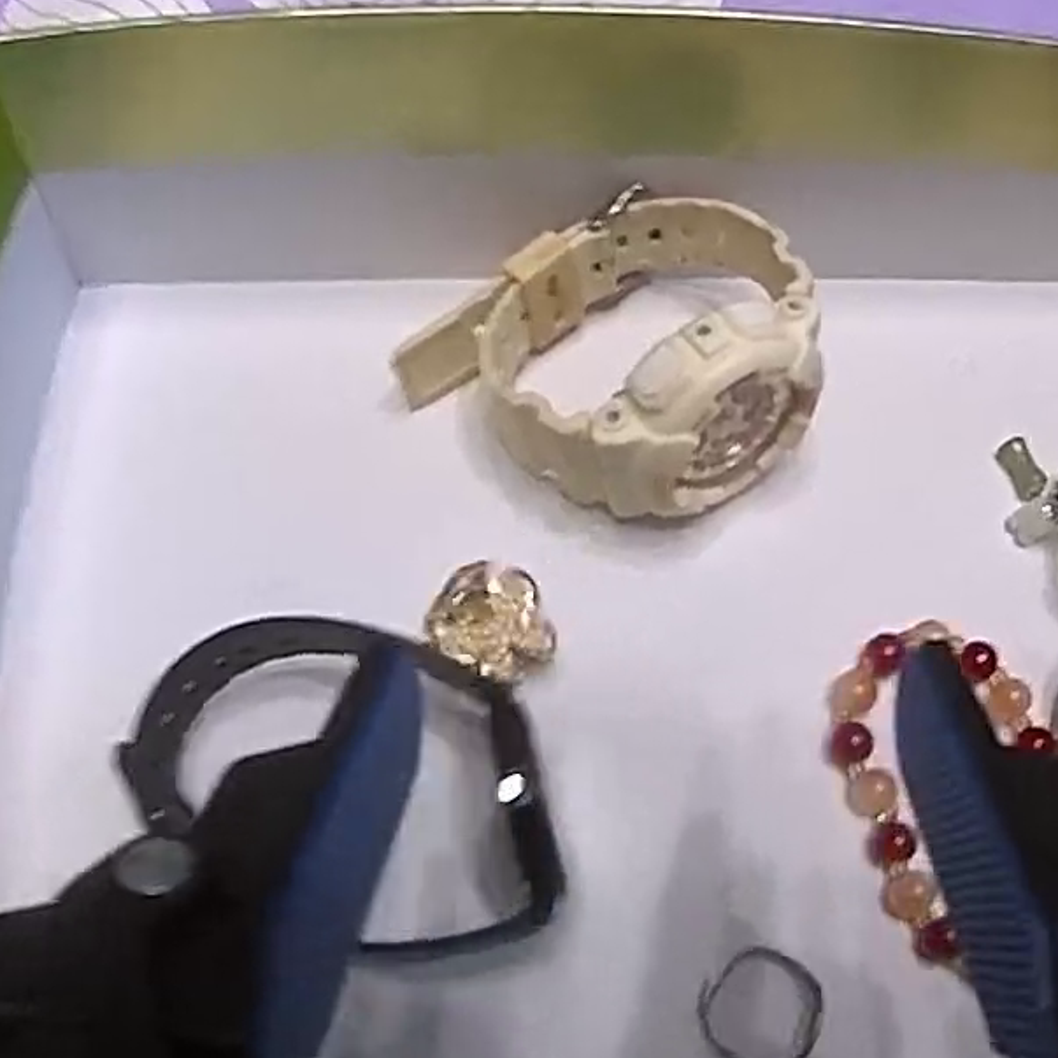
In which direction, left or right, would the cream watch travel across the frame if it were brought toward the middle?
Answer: left
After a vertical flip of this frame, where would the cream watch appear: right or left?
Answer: right
